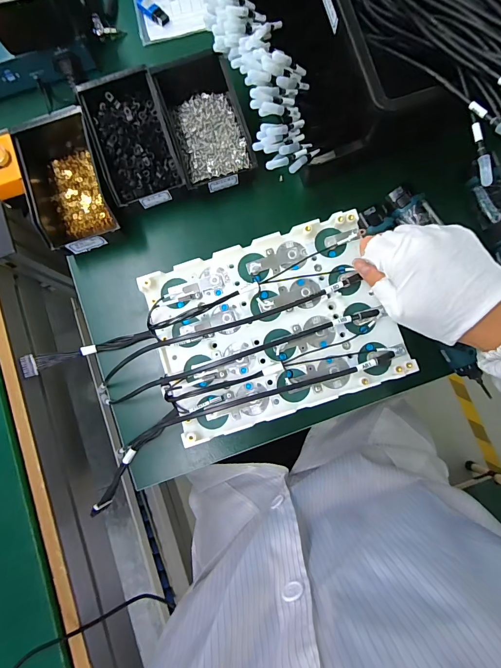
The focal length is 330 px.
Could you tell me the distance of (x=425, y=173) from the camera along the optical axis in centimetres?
54.4

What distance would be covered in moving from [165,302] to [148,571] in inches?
28.45

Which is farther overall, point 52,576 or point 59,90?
point 59,90

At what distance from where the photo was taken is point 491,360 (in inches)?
10.86

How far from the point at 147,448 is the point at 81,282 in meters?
0.264

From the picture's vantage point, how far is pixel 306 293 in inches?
13.24

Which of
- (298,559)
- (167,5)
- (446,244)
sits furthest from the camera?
(167,5)

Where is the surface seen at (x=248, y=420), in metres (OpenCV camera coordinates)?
(-0.002, 0.085, 0.322)

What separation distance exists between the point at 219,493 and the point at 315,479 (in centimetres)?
22.4

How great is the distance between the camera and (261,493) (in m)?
0.511

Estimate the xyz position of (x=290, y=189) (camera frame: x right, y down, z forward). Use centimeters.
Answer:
(6.2, -22.4, 51.4)

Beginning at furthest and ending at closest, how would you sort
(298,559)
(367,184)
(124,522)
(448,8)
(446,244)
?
(124,522), (367,184), (448,8), (298,559), (446,244)

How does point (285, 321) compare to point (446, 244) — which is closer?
point (446, 244)

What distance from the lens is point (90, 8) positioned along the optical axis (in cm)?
55.1

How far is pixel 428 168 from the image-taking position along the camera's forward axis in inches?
21.14

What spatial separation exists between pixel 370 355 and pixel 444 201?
38.0cm

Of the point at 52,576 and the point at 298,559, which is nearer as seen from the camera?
the point at 298,559

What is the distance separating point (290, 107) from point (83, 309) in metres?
0.395

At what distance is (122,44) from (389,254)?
0.589 meters

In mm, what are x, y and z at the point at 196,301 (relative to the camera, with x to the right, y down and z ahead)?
(-55, -33, 341)

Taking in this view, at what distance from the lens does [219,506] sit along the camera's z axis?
21.61 inches

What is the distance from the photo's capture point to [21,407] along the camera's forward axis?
440mm

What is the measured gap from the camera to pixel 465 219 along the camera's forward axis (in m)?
0.528
